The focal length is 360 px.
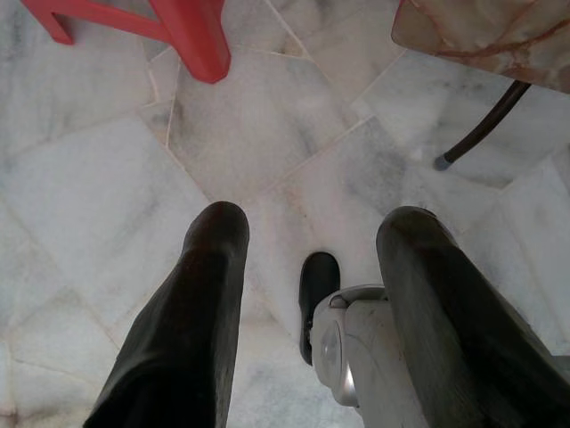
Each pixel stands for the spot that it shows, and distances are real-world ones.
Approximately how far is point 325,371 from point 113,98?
2.011ft

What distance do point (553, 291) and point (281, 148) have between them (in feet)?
1.847

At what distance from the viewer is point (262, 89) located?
0.678 meters

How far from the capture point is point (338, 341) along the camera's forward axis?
0.958ft

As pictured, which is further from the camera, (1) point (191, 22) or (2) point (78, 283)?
(2) point (78, 283)

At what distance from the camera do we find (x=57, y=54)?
2.242 feet

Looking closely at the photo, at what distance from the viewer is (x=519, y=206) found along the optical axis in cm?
67.1

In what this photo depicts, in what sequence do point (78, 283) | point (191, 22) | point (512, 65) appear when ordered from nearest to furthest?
point (512, 65)
point (191, 22)
point (78, 283)

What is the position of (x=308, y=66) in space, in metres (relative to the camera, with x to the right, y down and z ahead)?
(0.041, -0.279, 0.681)

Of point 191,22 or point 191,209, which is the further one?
point 191,209

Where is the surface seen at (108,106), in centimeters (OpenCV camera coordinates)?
(-33.3, -20.3, 67.7)

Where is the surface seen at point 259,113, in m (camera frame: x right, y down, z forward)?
(-0.050, -0.188, 0.675)

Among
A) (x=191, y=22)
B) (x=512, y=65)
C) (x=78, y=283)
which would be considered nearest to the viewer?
(x=512, y=65)

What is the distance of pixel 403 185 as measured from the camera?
668 mm

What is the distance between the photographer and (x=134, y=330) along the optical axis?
6.6 cm

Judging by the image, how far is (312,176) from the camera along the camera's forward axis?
668 mm

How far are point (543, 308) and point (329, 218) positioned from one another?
1.398 ft

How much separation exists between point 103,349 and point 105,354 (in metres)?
0.010

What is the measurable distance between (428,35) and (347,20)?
1.126 feet

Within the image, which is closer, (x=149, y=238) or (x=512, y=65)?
(x=512, y=65)

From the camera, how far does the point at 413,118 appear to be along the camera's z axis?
0.676 metres

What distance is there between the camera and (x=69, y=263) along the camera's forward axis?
665 millimetres

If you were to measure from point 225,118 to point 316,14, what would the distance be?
0.867ft
